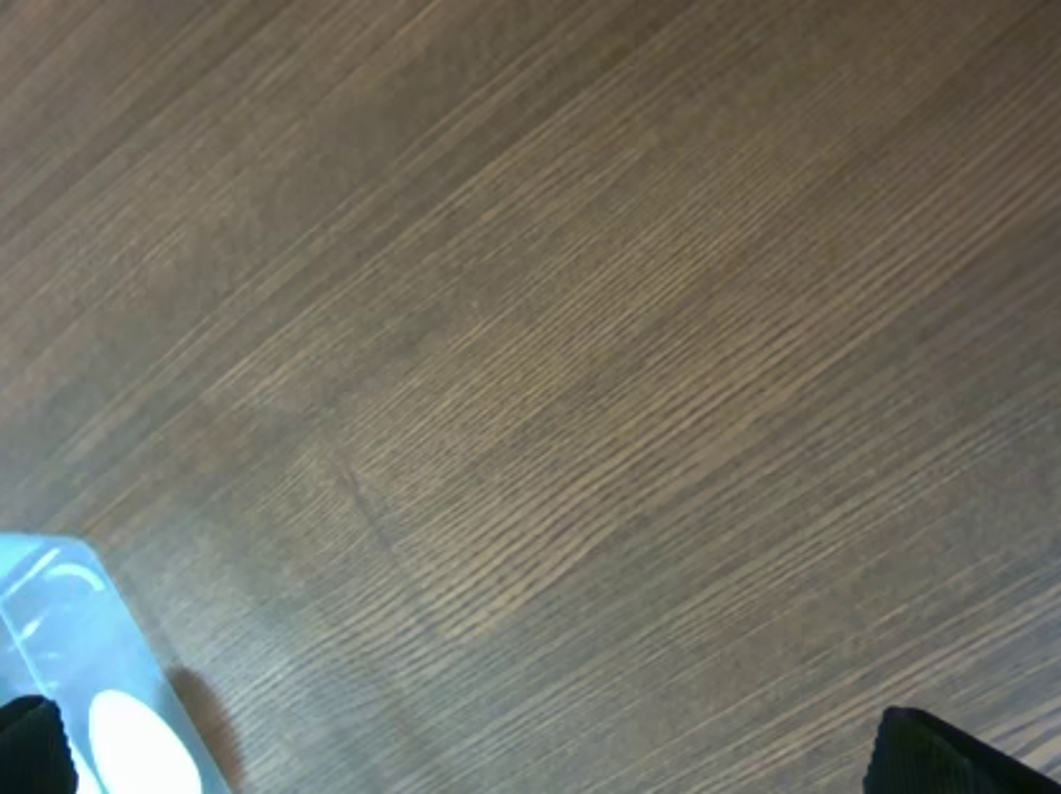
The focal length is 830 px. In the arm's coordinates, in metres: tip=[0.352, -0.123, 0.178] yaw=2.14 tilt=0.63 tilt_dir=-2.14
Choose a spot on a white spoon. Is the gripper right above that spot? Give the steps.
White spoon: pixel (138, 752)
Where the gripper would land: (637, 622)
Offset right in the picture: about -0.185 m
Offset up in the picture: about -0.054 m
Picture right, in the arm's axes = (cos(yaw), sin(yaw)) = (cos(2.14), sin(2.14)) = (-0.539, 0.842)
Picture up, in the arm's axes = (-sin(yaw), cos(yaw)) = (-0.842, -0.539)
Move = offset right * picture right + offset up * picture up = -0.185 * (-0.539, 0.842) + (-0.054) * (-0.842, -0.539) = (0.145, -0.127) m
Target = tip + move = (0.352, -0.123) + (0.145, -0.127) = (0.497, -0.250) m
Distance to move = sqrt(0.145^2 + (-0.127)^2) = 0.193 m
Lined up (within 0.02 m)? 0.193 >= 0.02, so no
